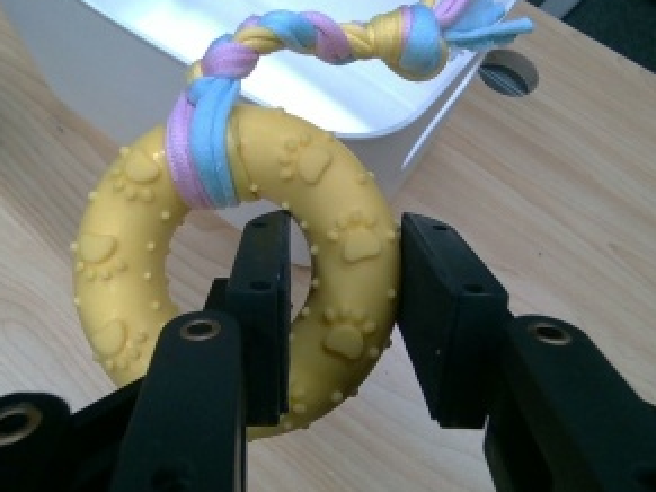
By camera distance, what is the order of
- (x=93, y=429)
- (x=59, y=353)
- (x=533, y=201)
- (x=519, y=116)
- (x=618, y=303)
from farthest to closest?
1. (x=519, y=116)
2. (x=533, y=201)
3. (x=618, y=303)
4. (x=59, y=353)
5. (x=93, y=429)

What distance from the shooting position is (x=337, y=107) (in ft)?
1.16

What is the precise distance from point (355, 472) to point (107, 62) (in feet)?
0.79

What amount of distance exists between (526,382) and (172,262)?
0.865ft

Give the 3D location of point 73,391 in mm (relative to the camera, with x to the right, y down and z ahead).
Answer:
(-140, 80, 263)

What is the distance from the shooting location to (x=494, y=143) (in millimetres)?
363

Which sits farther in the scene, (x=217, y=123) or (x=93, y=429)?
(x=217, y=123)

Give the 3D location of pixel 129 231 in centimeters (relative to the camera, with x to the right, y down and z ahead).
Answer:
(-3.9, -0.3, 9.5)

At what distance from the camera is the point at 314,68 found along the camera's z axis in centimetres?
36.4

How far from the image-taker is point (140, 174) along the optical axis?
0.09 m

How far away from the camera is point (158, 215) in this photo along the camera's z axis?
0.317ft

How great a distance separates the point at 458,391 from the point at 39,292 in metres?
0.28

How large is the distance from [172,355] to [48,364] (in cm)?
24.9

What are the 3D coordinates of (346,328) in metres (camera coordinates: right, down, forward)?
(0.003, 0.015, 0.093)

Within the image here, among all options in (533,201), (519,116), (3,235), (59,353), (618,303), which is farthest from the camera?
(519,116)

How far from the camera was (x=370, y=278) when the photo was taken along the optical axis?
93mm

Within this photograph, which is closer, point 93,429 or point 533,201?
point 93,429

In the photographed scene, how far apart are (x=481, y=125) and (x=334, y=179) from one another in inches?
12.11

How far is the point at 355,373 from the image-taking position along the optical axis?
94 millimetres

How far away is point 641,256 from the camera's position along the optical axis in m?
0.34

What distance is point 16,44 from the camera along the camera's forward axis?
0.35 meters

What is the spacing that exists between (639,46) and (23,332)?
1.60 metres

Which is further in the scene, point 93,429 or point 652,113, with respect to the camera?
point 652,113
